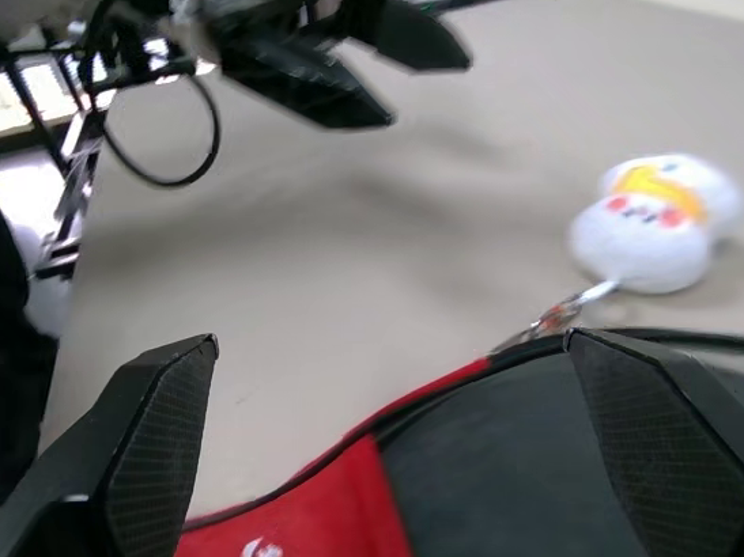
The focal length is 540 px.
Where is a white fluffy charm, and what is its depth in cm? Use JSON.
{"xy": [646, 238], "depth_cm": 22.4}
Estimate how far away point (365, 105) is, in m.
0.201
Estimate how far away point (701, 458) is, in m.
0.067
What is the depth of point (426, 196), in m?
0.311
